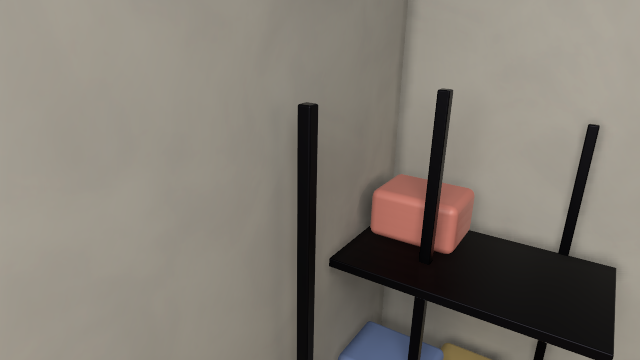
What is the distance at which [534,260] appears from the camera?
4.537 ft

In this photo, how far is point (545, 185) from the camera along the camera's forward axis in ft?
4.600

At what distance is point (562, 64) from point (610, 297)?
65.9 cm

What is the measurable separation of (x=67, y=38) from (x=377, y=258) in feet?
3.376

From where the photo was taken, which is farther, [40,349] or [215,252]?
[215,252]

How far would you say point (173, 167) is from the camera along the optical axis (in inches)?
30.82

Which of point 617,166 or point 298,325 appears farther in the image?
point 617,166

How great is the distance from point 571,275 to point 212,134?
1106 mm

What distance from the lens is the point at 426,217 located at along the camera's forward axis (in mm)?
1304

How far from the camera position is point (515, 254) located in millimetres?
1416

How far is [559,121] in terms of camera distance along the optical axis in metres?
1.331

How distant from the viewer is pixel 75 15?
59.1 centimetres

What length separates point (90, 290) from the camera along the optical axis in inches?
27.32

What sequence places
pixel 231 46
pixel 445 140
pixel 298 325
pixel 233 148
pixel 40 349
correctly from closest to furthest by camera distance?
pixel 40 349
pixel 231 46
pixel 233 148
pixel 298 325
pixel 445 140

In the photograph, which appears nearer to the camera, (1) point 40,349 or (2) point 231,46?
(1) point 40,349

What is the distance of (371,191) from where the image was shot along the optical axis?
1.538 metres

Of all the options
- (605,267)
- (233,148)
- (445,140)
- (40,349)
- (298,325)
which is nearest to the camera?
(40,349)

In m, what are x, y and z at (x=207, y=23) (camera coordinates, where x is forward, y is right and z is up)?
(0.781, -0.197, 0.273)

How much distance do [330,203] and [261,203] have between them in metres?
0.327

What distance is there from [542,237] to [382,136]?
2.013 ft

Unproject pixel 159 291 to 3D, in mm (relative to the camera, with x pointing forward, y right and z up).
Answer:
(814, -292, -203)

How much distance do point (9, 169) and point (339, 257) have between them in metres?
0.963

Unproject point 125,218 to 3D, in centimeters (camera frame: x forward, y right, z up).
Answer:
(72.1, -31.3, -6.2)
